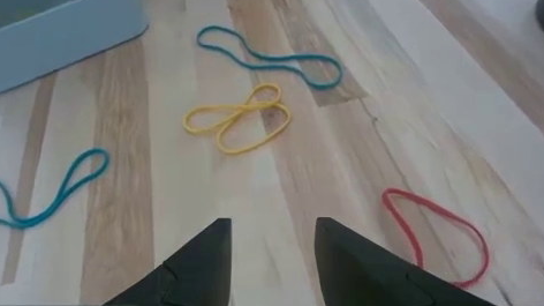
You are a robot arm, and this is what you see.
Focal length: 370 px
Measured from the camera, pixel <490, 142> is 25.8 centimetres away.
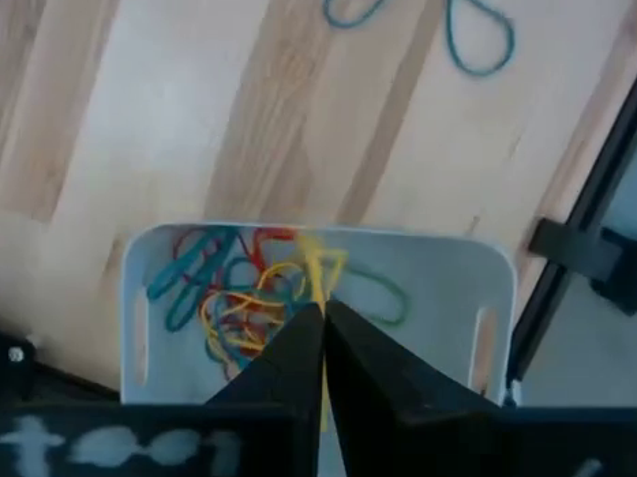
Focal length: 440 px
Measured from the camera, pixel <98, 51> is 27.1 centimetres away.
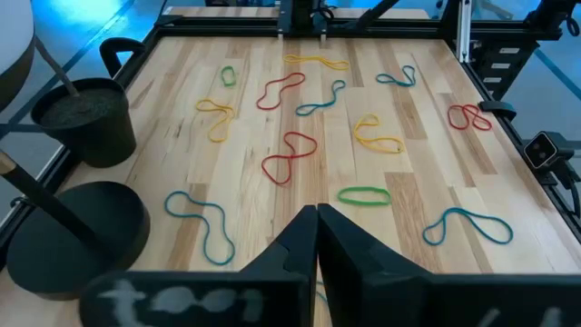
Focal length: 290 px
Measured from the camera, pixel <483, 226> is 39.2 centimetres away.
